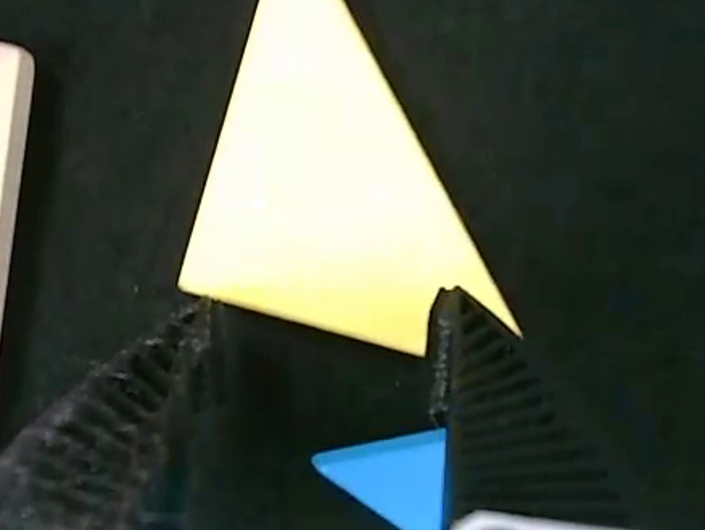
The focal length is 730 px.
Does the spot at (638, 274) appear closer to the camera than the spot at (565, 409) in this picture? Answer yes or no.
No
Judging from the image, how far is the yellow triangle at (332, 169) from the spot at (494, 66) (centimetres)?
The yellow triangle at (332, 169) and the spot at (494, 66) sit about 3.7 cm from each other.
What depth does the camera see the small blue triangle at (396, 484) at (centimetres)?
The range from the camera to the small blue triangle at (396, 484) is 13.8 cm.
What's the camera's distance to the yellow triangle at (332, 169) (centimetres)?
In camera coordinates, the yellow triangle at (332, 169) has a depth of 13.5 cm.
What's the distance from my viewpoint to the spot at (596, 289) (centimetres)?
The z-distance from the camera to the spot at (596, 289) is 14.8 cm.
Give me the depth of the spot at (129, 131). In centimetres, please.
The z-distance from the camera to the spot at (129, 131) is 13.1 cm.
How far off is the spot at (638, 274) from the small blue triangle at (396, 484) (centimetres)?
The distance separating the small blue triangle at (396, 484) and the spot at (638, 274) is roughly 6.2 cm.
